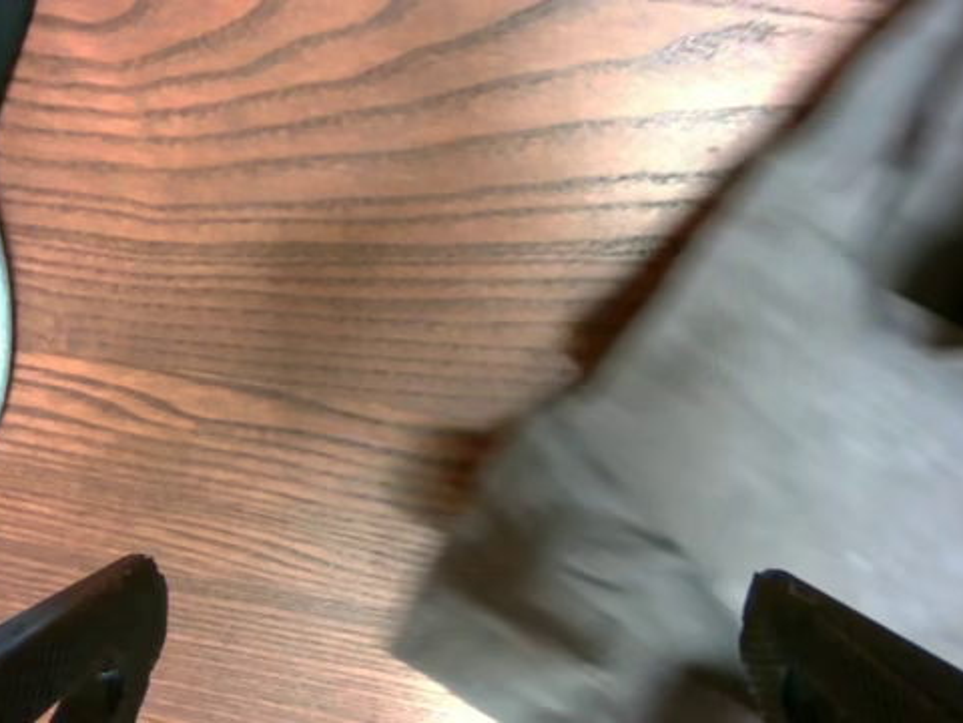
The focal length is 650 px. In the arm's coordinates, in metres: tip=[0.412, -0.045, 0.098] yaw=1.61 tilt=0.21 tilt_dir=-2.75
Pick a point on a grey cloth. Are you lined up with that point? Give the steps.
Grey cloth: at (801, 432)
Spot straight below the gripper: (482, 386)
Gap right in the image ≈ 0.095 m
Gap up in the image ≈ -0.012 m
Image right, in the arm's axes = (cos(yaw), sin(yaw)) = (cos(1.61), sin(1.61)) = (-0.039, 0.999)
Image up, in the arm's axes = (-sin(yaw), cos(yaw)) = (-0.999, -0.039)
Move = gap right * image right + gap up * image up = 0.095 * (-0.039, 0.999) + (-0.012) * (-0.999, -0.039) = (0.008, 0.095) m
Target = tip + move = (0.412, -0.045) + (0.008, 0.095) = (0.420, 0.050) m
Length of the move = sqrt(0.008^2 + 0.095^2) = 0.095 m
Lined up (within 0.02 m)? 0.095 >= 0.02, so no
